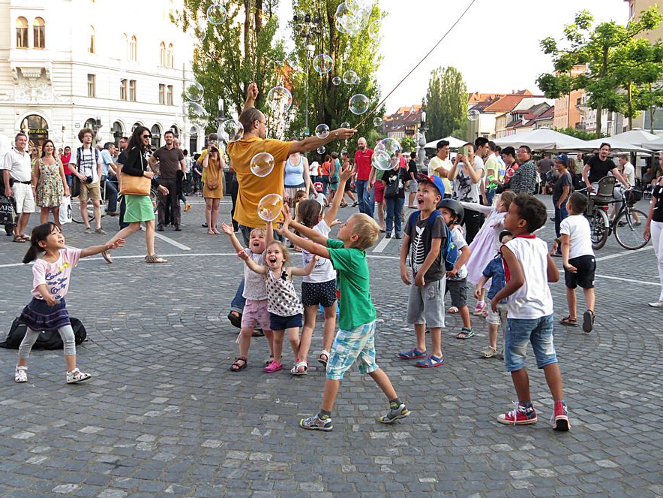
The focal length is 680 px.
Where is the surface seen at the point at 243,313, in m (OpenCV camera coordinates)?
(-0.69, 0.50, 5.32)

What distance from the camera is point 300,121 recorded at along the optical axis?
2948cm

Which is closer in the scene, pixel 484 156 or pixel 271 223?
pixel 271 223

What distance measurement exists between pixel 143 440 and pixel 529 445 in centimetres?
226

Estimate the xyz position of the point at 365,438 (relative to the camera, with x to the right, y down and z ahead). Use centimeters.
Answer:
(20, 113, 408)

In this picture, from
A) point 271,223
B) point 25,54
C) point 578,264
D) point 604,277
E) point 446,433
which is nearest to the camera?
point 446,433

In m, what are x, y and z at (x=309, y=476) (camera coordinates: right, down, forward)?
(-0.12, 1.19, 3.56)

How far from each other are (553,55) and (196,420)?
1365 inches

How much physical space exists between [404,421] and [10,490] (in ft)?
7.45

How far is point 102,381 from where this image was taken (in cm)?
497

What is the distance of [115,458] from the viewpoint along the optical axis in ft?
12.2

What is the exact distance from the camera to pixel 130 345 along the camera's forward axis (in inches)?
231

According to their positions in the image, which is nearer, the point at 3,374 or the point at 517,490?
the point at 517,490

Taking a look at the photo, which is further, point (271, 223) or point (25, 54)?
point (25, 54)

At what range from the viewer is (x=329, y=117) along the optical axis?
1166 inches

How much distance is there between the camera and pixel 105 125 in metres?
51.3

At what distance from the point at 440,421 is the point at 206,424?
147 centimetres

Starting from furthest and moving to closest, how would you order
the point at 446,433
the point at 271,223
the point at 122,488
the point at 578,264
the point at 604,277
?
the point at 604,277, the point at 578,264, the point at 271,223, the point at 446,433, the point at 122,488

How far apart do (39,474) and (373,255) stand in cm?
853

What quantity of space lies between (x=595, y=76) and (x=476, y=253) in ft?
106

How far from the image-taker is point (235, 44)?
87.6ft

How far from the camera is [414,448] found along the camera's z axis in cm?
395

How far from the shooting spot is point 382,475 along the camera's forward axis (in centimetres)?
359
